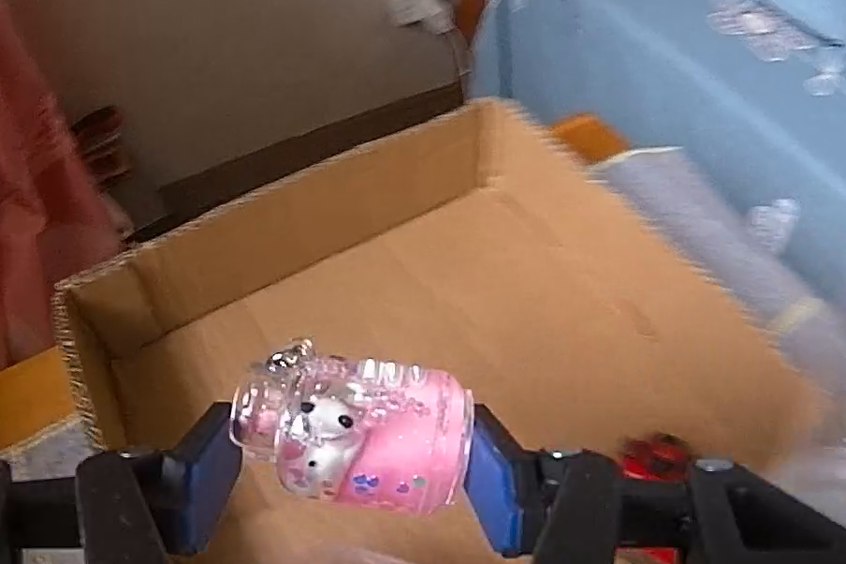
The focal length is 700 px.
### Considering only the image's vertical axis, to reach the cardboard box at pixel column 460, row 244, which way does the pink keychain toy need to move?
up

### Which way does the cardboard box at pixel column 460, row 244 need to move relative to the camera to reach the pink keychain toy, farther or closer?
closer

### Considering only width, is the pink keychain toy narrow enough to pass between fingers opened to 0.06 m?
yep

